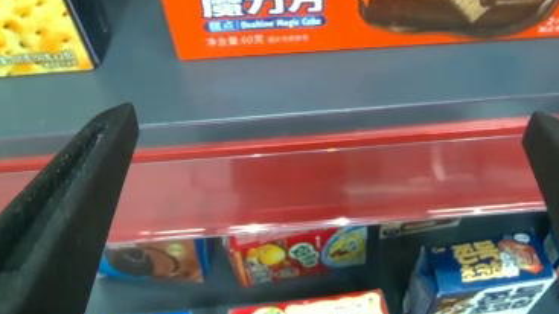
**What distance separates the shelf at <337, 171> from the camera? Round it. Use a full sentence.**
The camera is separated from the shelf at <337, 171> by 22 centimetres.

**Say how far the shelf at <337, 171> is from the point at <471, 194>. Round it. Use a full sentence.**
The direct distance between the shelf at <337, 171> and the point at <471, 194> works out to 6 centimetres.

**Which has the lower depth value, the point at <471, 194> or the point at <183, 41>? Use a full sentence.**
In the comparison between the point at <471, 194> and the point at <183, 41>, the closer to the camera is the point at <471, 194>.

**Pick the farther one: the point at <469, 273> or the point at <255, 98>. Use a full sentence.**
Of the point at <469, 273> and the point at <255, 98>, the more remote from the camera is the point at <469, 273>.

**Can you estimate how far the point at <459, 299> is from the point at <183, 41>? Round it. Use a full sentence.**
The point at <183, 41> and the point at <459, 299> are 31 centimetres apart.

